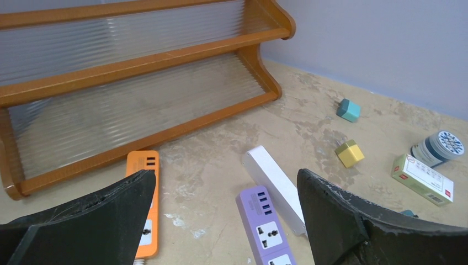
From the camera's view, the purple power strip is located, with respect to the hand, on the right.
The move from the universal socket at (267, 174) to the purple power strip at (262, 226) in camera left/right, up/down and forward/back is 1 cm to the left, 8 cm down and 3 cm back.
